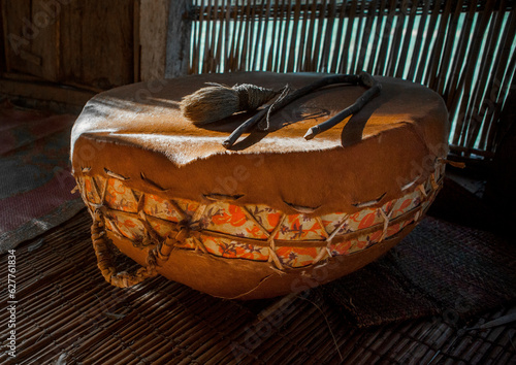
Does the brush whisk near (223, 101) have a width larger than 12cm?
Nope

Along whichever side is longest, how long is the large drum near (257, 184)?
51.4cm end to end.

